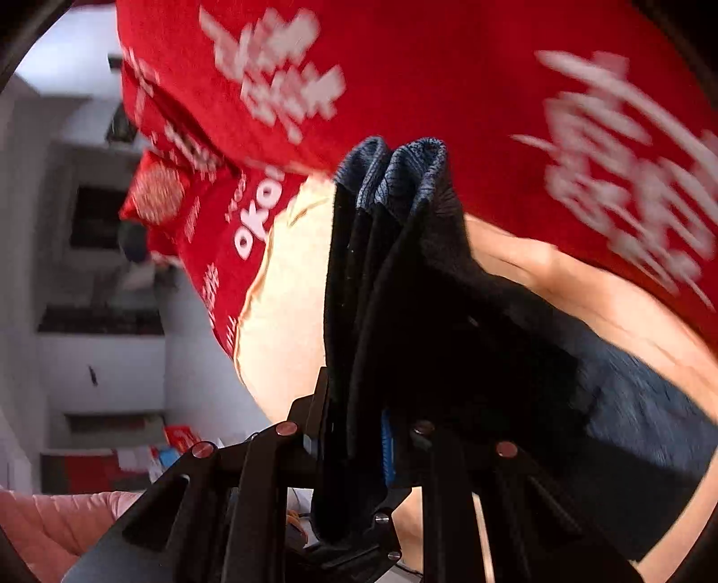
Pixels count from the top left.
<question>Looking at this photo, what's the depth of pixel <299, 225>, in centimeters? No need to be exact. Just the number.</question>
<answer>48</answer>
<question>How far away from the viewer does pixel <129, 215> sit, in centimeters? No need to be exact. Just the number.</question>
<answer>104</answer>
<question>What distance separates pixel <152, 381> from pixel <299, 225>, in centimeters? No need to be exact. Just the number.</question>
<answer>387</answer>
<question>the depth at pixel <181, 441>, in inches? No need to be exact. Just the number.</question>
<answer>85</answer>
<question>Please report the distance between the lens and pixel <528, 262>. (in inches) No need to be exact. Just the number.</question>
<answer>10</answer>
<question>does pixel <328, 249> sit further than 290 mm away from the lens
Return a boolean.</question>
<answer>True</answer>
